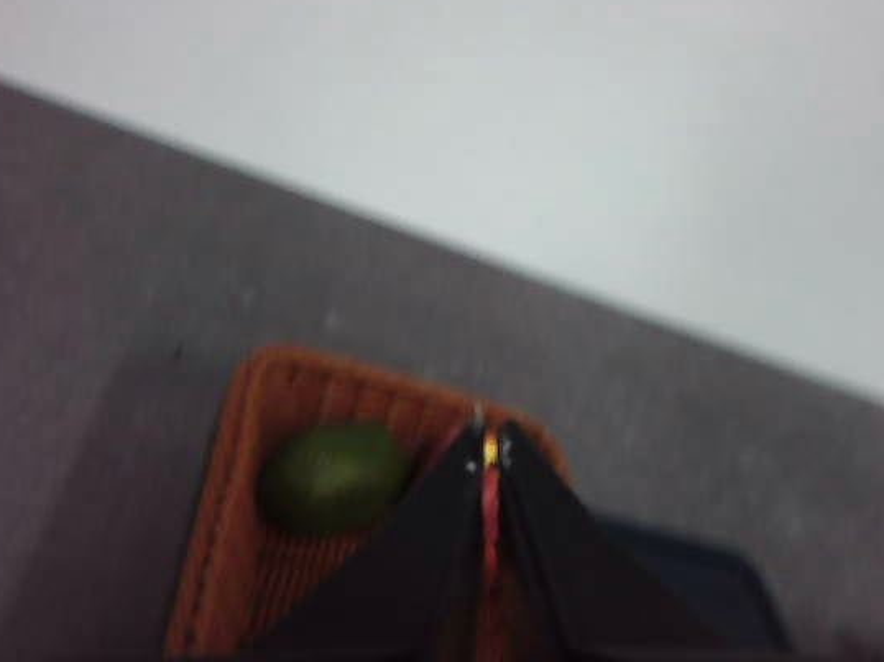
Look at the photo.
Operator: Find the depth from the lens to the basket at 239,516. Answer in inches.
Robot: Around 13.0 inches.
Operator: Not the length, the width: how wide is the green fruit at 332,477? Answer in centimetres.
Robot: Around 7.6 centimetres.
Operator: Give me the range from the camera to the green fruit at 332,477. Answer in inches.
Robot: Around 14.3 inches.
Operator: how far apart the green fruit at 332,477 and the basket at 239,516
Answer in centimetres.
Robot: Around 4.8 centimetres.
